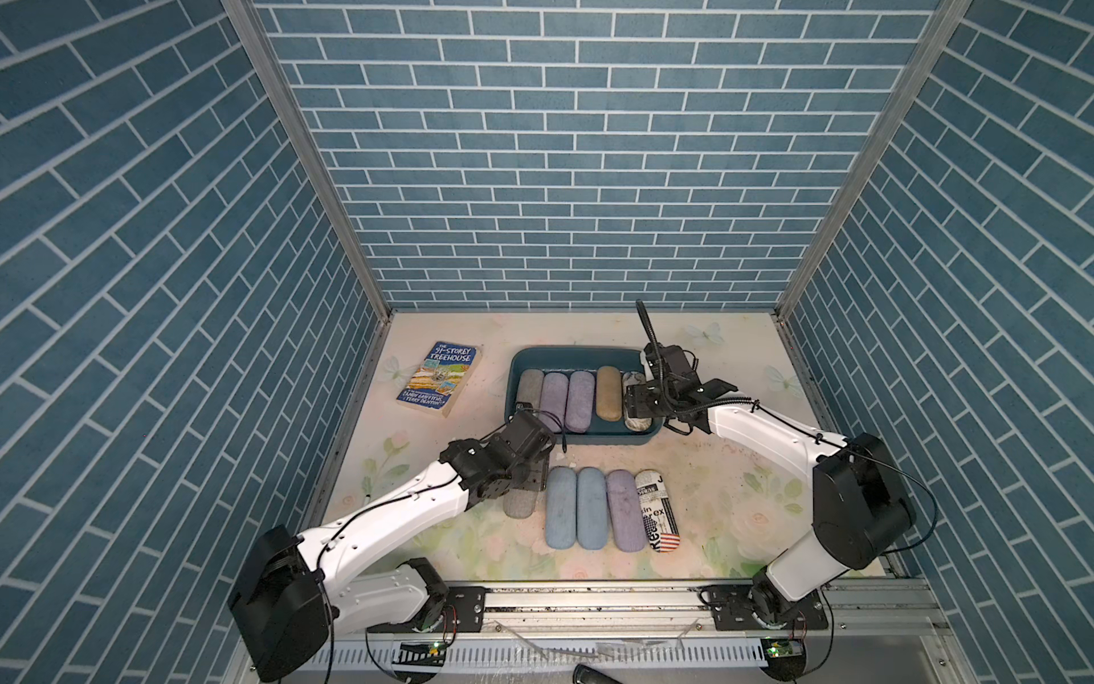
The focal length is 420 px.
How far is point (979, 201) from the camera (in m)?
0.674
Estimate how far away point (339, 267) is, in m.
1.053
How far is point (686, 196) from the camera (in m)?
0.995
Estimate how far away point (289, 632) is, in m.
0.389
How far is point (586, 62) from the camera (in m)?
0.776
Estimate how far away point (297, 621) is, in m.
0.389
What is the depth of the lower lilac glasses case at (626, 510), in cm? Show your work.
Real span: about 16.3 cm
Edge pixels: (620, 468), (633, 552)
Span in pixels = sqrt((633 - 620)^2 + (552 - 468)^2) = 85 px
Depth = focal length * real span / span in pixels = 420 * 16.3 / 85 = 80.5 cm
